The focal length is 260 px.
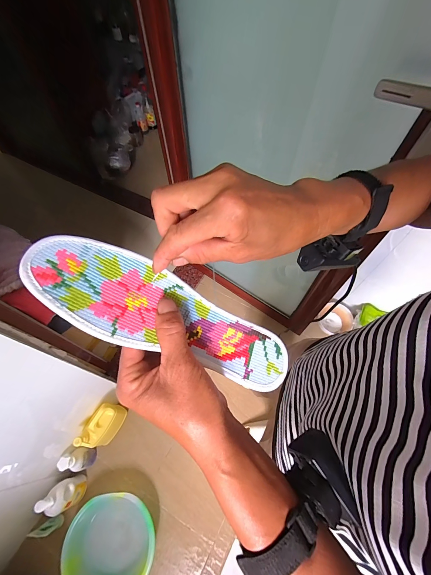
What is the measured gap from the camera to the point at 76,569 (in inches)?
32.43

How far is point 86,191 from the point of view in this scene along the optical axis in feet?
5.776

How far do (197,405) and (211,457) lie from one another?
3.8cm

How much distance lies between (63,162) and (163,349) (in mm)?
2325

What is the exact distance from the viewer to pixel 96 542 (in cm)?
89.3

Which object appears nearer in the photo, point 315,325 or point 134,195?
point 315,325

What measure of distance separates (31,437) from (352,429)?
1.072 metres

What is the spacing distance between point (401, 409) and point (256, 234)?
0.163 m

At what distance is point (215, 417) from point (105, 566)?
116.0 centimetres

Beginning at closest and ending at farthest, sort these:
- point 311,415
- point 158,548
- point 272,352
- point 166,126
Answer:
point 272,352 → point 311,415 → point 166,126 → point 158,548

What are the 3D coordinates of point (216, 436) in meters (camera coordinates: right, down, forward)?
(0.001, 0.104, 0.181)

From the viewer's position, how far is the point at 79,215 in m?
1.851

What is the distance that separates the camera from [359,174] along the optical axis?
0.788 ft

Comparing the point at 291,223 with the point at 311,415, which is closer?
the point at 291,223

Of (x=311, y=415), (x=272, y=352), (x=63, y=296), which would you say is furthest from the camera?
(x=311, y=415)

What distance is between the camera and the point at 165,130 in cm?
81.4

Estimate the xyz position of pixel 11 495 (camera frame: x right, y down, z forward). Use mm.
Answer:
(-607, 619, 768)

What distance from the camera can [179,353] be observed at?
0.188m

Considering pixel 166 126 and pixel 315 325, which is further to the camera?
pixel 315 325

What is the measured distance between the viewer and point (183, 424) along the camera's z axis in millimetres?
178

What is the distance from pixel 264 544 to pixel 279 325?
3.867 ft

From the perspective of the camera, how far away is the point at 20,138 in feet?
5.949

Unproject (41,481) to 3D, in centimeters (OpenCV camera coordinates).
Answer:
(-60.4, 67.4, 89.7)
